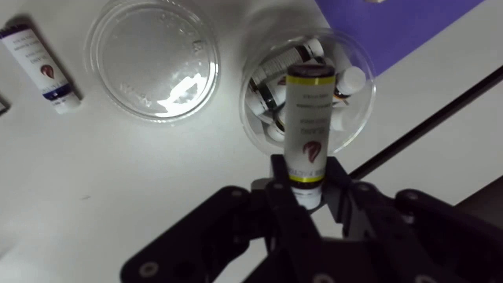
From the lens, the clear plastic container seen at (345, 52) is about 30.5 cm away.
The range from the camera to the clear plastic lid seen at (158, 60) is 28.1 cm.
